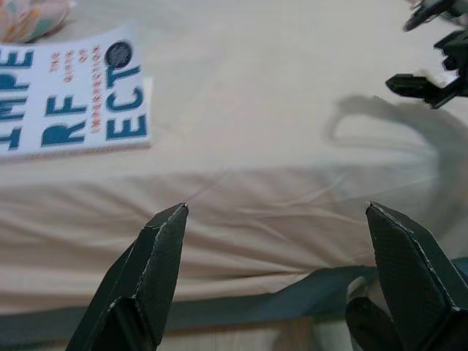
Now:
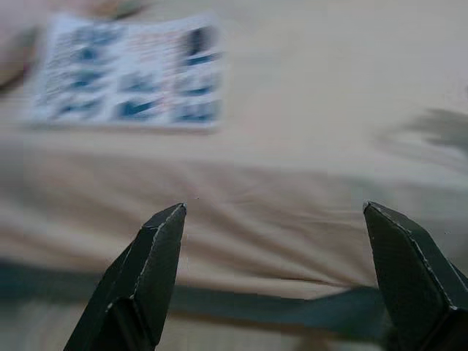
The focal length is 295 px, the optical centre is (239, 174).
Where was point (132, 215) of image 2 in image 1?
[81, 243]
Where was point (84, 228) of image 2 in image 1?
[29, 267]
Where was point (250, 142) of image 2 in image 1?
[190, 149]
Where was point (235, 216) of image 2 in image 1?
hidden
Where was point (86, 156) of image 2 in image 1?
[16, 191]
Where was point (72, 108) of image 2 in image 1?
out of view
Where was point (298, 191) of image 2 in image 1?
[244, 189]
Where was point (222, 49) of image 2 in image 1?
[146, 59]
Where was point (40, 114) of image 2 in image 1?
out of view
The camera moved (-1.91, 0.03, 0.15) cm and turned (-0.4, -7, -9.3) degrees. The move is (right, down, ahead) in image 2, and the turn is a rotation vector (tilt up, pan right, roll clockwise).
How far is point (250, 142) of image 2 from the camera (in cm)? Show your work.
In image 1: (190, 149)
Lens distortion: small
With the camera's turn undone = (190, 149) rotated by (0.4, 7, 9.3) degrees = (231, 143)
Shift in x = 231 − 250 = -19 px
Pixels from centre = 231 − 239 = -8 px
Depth = (focal length × move right − pixels from centre × move ahead) / shift = (295 × (-1.91) − (-8) × 0.15) / (-19) = (-563.45 − (-1.2)) / (-19) = -562.25 / (-19) = 29.6 cm
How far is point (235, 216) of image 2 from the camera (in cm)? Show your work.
In image 1: hidden, so can't triangulate
Depth by eye ≈ 28.8 cm
